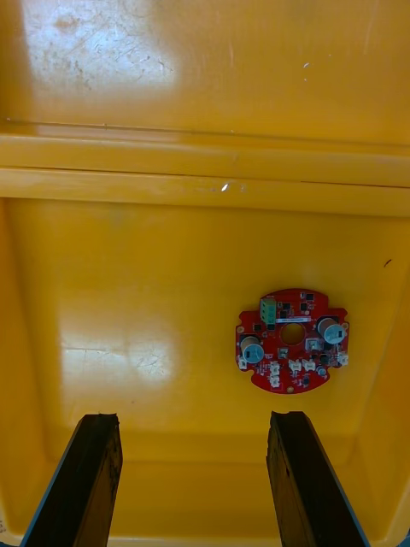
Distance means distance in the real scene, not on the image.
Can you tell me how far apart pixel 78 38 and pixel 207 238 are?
14.8 cm

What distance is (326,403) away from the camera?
304mm

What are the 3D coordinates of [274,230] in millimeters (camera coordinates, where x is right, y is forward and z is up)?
(56, 243, 25)

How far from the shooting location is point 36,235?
0.796 feet

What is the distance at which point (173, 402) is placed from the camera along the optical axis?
30.1cm

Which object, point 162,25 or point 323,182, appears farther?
point 162,25

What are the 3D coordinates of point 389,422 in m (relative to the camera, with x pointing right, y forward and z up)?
(0.160, 0.276, -0.131)

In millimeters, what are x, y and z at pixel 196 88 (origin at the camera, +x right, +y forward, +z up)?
(-1, 209, 111)

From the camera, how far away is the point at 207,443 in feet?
1.050

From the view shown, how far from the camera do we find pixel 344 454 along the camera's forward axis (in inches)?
12.86

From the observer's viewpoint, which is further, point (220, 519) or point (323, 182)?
point (220, 519)

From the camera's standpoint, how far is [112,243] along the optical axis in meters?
0.245

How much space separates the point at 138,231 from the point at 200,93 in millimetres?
100

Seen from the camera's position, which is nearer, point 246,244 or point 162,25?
point 162,25

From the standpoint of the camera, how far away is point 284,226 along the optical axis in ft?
0.794

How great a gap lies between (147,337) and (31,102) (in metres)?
0.186

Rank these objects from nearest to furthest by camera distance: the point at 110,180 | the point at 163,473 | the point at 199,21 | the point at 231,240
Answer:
the point at 110,180 < the point at 199,21 < the point at 231,240 < the point at 163,473

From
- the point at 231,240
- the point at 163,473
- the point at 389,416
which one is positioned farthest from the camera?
the point at 163,473

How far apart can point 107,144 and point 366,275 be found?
210 mm

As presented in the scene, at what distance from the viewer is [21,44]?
199mm

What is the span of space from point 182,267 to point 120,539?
9.05 inches

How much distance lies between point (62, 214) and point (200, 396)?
0.626 feet

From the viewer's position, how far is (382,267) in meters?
0.255
